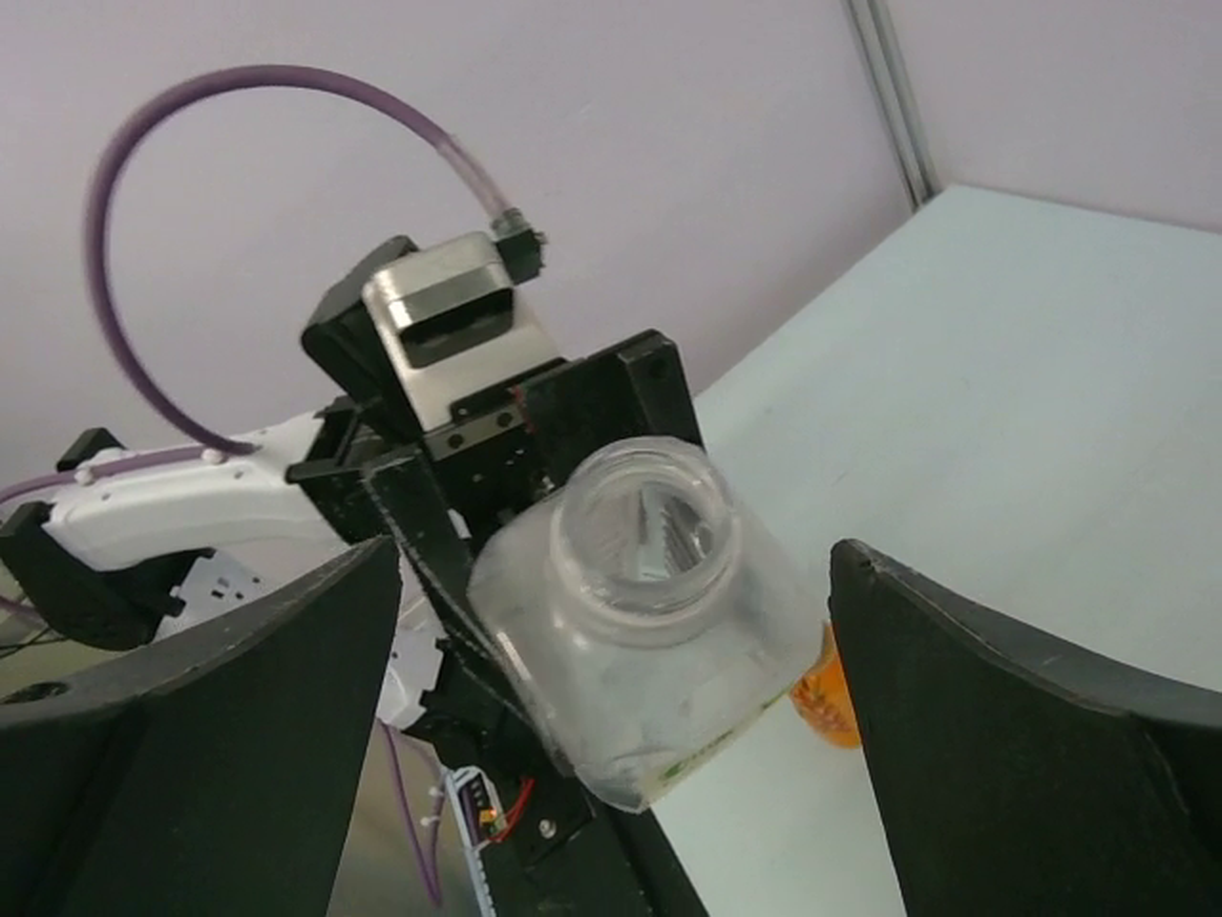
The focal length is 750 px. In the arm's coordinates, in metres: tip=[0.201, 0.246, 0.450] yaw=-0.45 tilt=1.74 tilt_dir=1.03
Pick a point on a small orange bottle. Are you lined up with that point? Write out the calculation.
Small orange bottle: pixel (821, 692)
Spot straight below the gripper: (672, 619)
Gap right in the image ~ -0.041 m, after correcting for the viewing angle (in raw pixels, the point is right of the landing spot)
Gap up in the image ~ 0.176 m, after correcting for the viewing angle (in raw pixels, the point is below the landing spot)
Image right, in the arm's axes = (cos(yaw), sin(yaw)) = (cos(-0.45), sin(-0.45)) = (0.900, -0.435)
Image up, in the arm's axes = (-sin(yaw), cos(yaw)) = (0.435, 0.900)
Move = gap right * image right + gap up * image up = -0.041 * (0.900, -0.435) + 0.176 * (0.435, 0.900) = (0.040, 0.176) m
Target = tip + move = (0.201, 0.246) + (0.040, 0.176) = (0.241, 0.422) m
Length of the move = sqrt(0.040**2 + 0.176**2) = 0.180 m
Lined up (within 0.02 m)? 0.180 >= 0.02, so no
